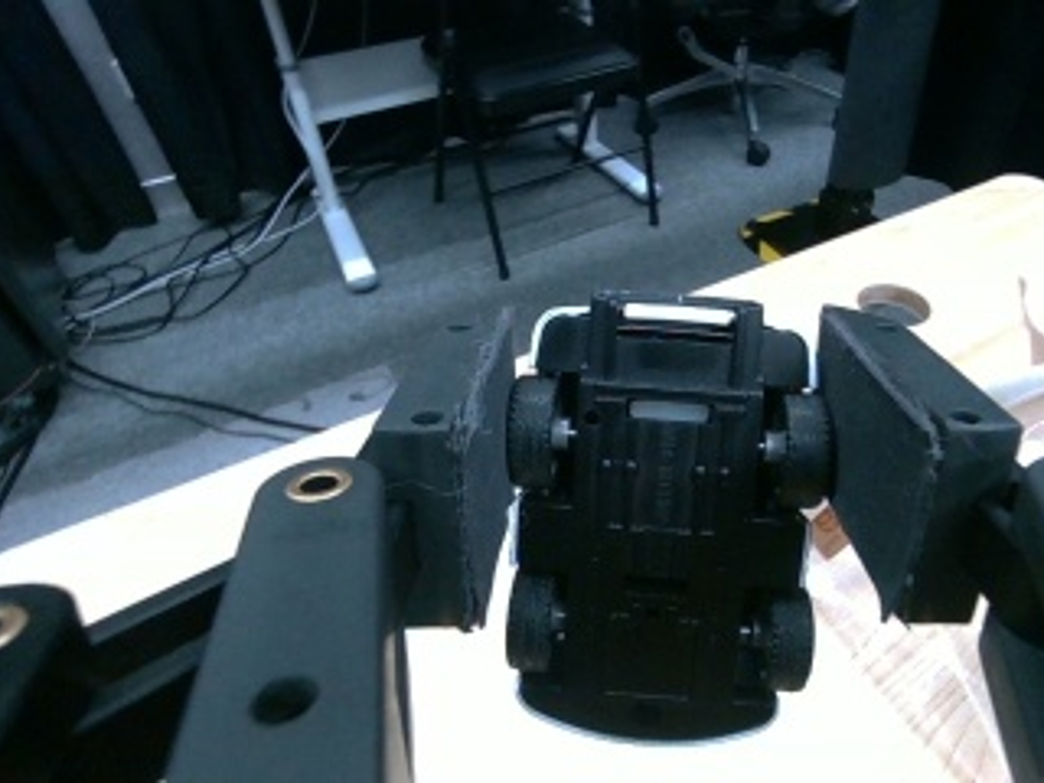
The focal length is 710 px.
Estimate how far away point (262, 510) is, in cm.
6.8
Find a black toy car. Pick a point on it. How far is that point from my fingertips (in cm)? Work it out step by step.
Where the fingertips would meet: pixel (658, 360), depth ≈ 10.8 cm
Black toy car: pixel (667, 425), depth ≈ 10.1 cm
Forward = object depth - fingertip depth = 10.1 - 10.8 = -0.7 cm
Right of the fingertips ≈ 0.1 cm
Down from the fingertips ≈ 0.9 cm
Straight-line distance = sqrt(forward^2 + right^2 + down^2) = sqrt((-0.7)^2 + 0.1^2 + 0.9^2) = 1.1 cm
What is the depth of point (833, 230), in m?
1.673
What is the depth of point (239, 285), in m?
1.677
